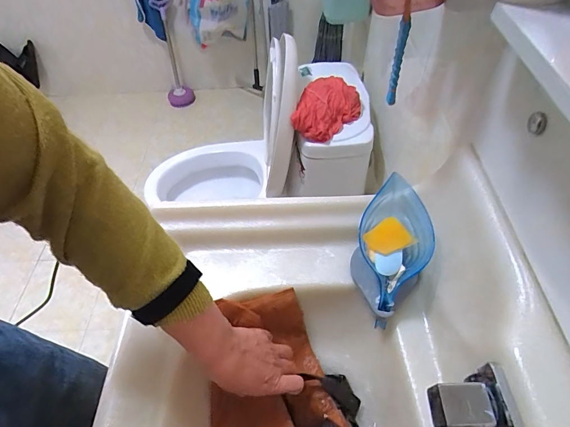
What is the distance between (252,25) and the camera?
1.789m

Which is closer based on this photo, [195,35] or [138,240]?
[138,240]

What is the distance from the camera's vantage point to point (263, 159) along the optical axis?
50.68 inches

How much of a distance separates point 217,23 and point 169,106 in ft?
1.993

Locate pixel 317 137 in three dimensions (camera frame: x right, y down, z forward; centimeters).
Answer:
(7.8, -18.4, 87.7)

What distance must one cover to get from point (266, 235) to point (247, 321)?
0.416ft

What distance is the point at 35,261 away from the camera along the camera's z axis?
1517 millimetres

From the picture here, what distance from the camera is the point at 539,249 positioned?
431 millimetres

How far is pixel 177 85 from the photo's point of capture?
2139 mm

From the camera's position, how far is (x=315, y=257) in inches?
21.02

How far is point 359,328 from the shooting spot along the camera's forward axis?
508mm

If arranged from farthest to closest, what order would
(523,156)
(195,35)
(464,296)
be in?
1. (195,35)
2. (464,296)
3. (523,156)

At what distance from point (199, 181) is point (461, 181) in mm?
1112

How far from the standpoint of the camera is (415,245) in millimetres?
466

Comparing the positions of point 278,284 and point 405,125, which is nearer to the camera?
point 278,284

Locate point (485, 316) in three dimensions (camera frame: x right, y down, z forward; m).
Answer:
(0.200, 0.104, 0.363)

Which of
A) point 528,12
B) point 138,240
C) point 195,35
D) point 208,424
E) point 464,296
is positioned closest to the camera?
point 528,12

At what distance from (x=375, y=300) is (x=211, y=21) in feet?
5.680

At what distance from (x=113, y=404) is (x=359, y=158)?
27.25 inches

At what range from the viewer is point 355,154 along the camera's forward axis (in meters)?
0.866

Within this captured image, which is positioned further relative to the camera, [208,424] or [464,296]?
[208,424]

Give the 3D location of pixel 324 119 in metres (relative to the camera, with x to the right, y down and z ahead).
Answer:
(0.096, -0.227, 0.877)

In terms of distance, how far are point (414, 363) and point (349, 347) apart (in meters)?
0.104
